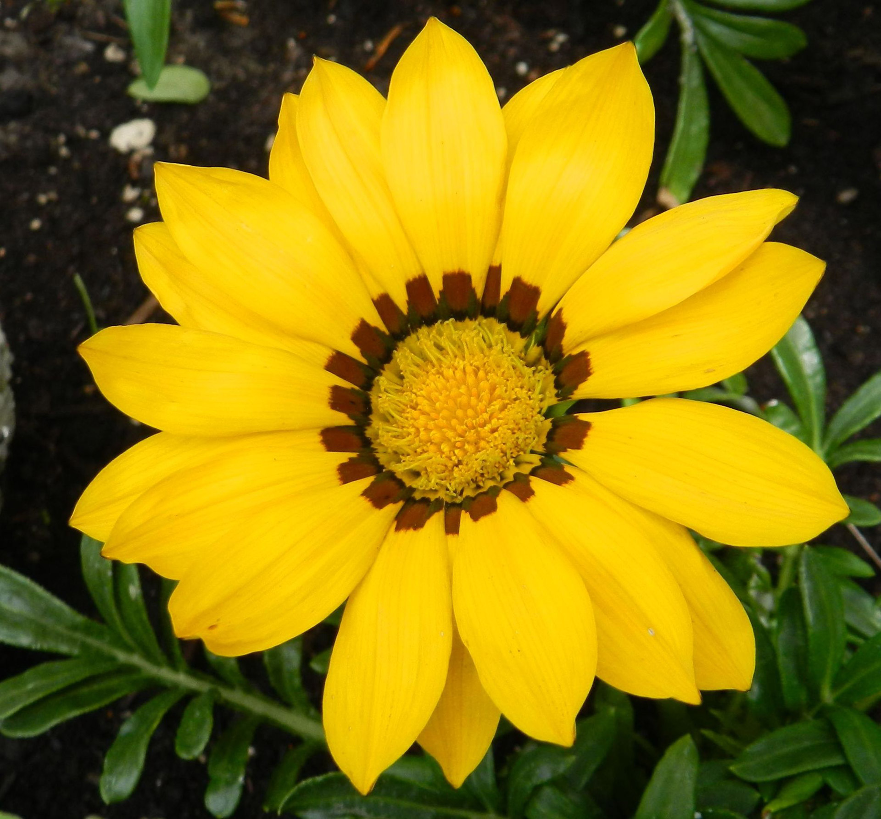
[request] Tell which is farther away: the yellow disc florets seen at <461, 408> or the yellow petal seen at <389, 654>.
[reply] the yellow disc florets
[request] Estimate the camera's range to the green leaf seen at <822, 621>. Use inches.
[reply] approximately 5.7 inches
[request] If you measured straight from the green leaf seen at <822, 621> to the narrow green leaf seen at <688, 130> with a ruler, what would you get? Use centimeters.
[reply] approximately 8.2 centimeters
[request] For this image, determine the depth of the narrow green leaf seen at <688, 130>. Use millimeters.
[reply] approximately 195 millimeters
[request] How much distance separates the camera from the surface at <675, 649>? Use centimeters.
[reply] approximately 12.2 centimeters
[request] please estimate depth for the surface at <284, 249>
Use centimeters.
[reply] approximately 13.7 centimeters
